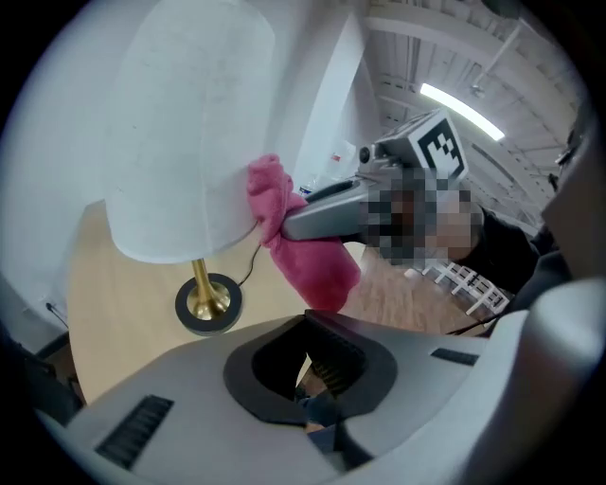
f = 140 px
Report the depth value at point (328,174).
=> 1.693 metres
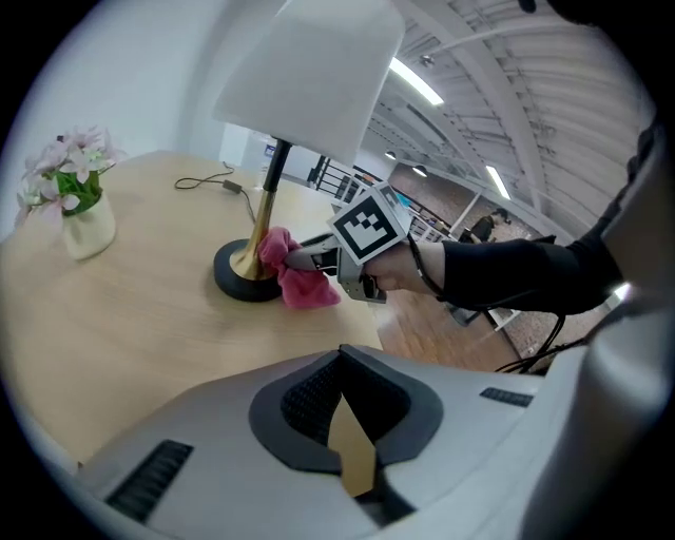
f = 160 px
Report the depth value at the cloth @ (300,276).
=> 0.251 metres
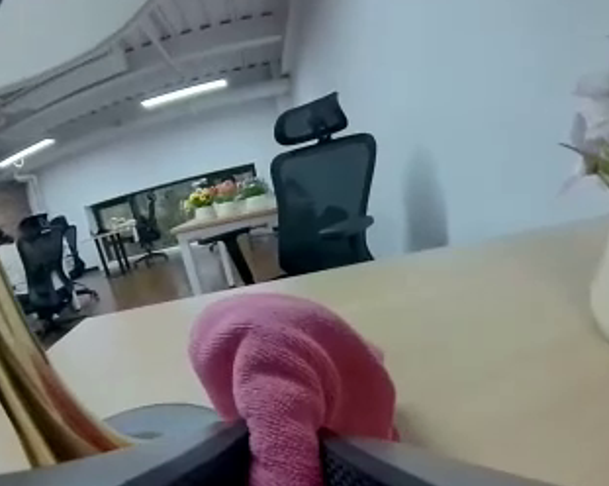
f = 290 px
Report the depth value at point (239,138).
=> 4.628 metres
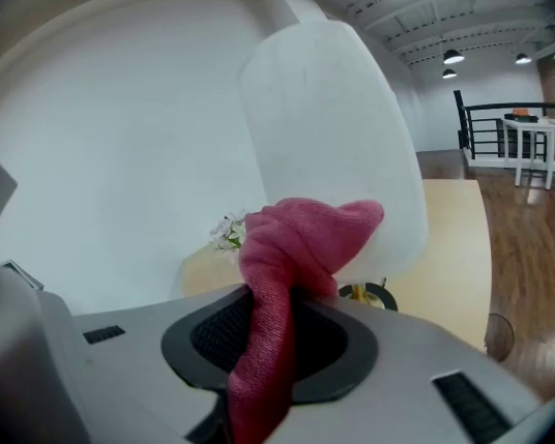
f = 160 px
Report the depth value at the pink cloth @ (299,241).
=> 0.095 metres
